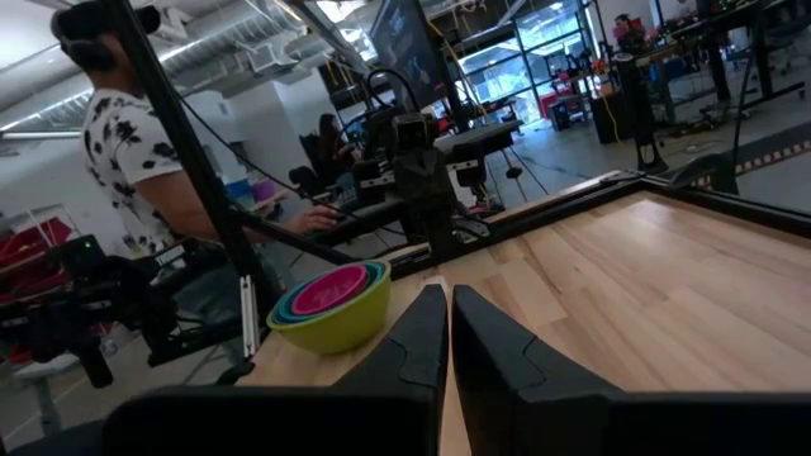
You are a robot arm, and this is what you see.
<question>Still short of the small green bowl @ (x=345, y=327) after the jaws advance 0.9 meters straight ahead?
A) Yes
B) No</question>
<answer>B) No</answer>
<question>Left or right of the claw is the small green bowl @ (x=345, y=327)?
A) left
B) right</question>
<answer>A) left</answer>
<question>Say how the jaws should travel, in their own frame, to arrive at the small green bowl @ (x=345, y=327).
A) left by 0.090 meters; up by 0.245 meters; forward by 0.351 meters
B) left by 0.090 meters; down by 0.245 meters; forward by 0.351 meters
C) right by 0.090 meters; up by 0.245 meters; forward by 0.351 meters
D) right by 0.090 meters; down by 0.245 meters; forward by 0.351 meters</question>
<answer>B) left by 0.090 meters; down by 0.245 meters; forward by 0.351 meters</answer>
